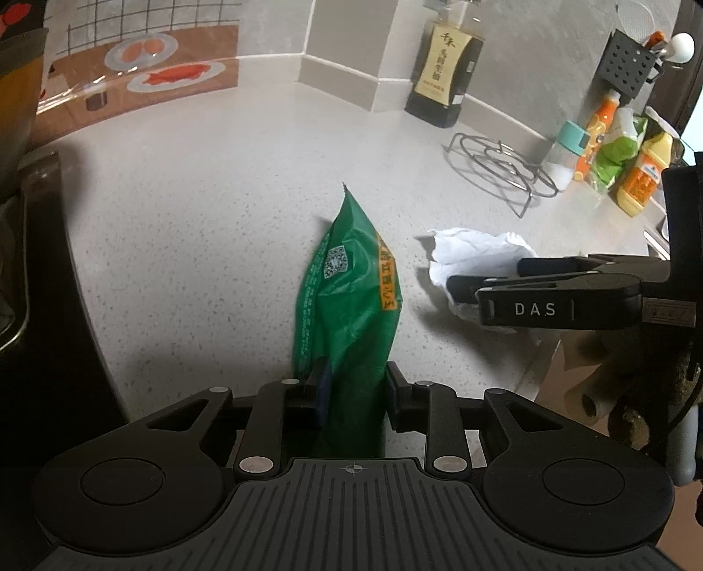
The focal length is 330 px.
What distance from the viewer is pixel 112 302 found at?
16.8 centimetres

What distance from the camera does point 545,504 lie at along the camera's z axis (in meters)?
0.043

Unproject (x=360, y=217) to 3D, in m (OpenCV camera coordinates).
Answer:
(0.005, -0.046, 0.202)

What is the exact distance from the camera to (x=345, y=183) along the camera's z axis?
12.05 inches

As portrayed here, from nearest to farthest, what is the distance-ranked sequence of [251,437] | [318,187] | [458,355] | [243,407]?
[251,437] < [243,407] < [458,355] < [318,187]

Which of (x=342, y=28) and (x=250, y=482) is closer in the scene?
(x=250, y=482)

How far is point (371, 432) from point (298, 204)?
0.200 m

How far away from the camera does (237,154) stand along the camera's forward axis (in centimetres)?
30.7

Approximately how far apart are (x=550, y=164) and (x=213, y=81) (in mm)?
570

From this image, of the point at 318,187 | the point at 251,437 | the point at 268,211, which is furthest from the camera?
the point at 318,187

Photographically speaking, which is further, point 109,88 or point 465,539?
point 109,88

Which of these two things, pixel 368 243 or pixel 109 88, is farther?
pixel 109 88

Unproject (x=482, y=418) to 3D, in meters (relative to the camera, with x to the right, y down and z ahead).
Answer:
(0.039, 0.038, 0.088)

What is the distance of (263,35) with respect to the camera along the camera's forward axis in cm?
43.3

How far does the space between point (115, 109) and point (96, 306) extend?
1.223 ft

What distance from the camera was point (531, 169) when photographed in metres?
0.485

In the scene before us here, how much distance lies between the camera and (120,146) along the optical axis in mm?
288

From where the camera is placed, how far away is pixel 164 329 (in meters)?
0.167

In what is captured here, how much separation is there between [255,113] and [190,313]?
1.098ft

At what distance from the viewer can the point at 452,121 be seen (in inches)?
20.01

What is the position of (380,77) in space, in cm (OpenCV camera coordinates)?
(4.6, -34.7, 45.2)

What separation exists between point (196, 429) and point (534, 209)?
17.19 inches

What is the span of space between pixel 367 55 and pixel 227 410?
1.803 ft
